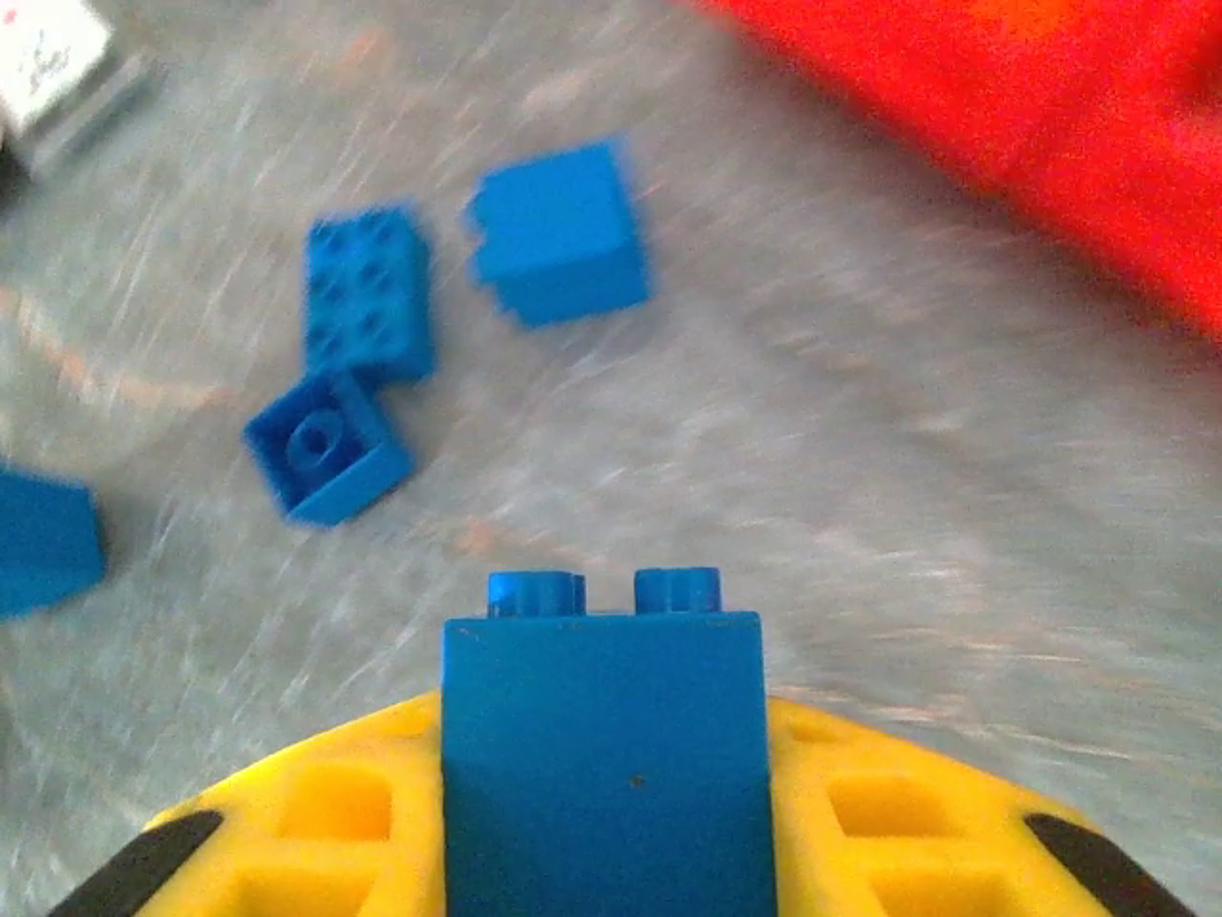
Which way, right or left in the image, would the six-stud blue brick at (52, 558) be shoved if the smaller blue brick at (329, 453) were pushed straight into it?
left
Would the six-stud blue brick at (52, 558) be right of centre in a horizontally flipped copy of this image?
yes
